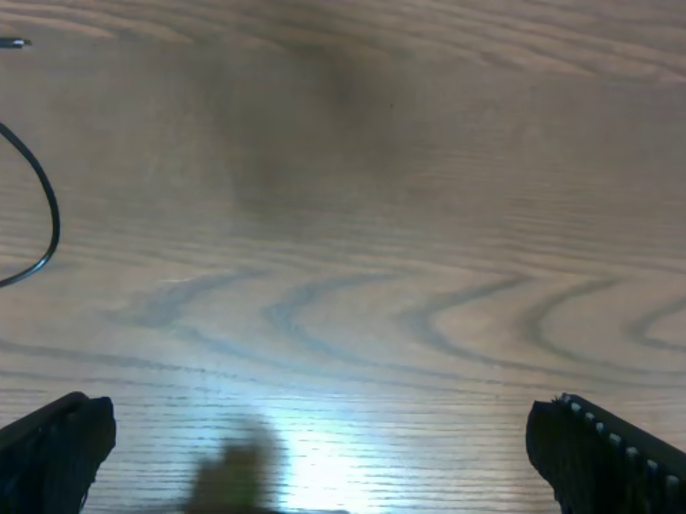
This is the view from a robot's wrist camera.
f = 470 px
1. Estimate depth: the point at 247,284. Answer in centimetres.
Its depth is about 35.9 centimetres.
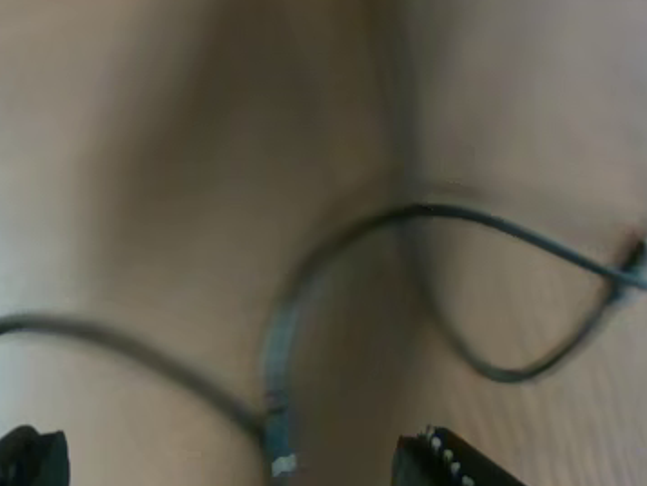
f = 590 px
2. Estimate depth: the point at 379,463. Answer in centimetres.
Its depth is about 25.9 centimetres.
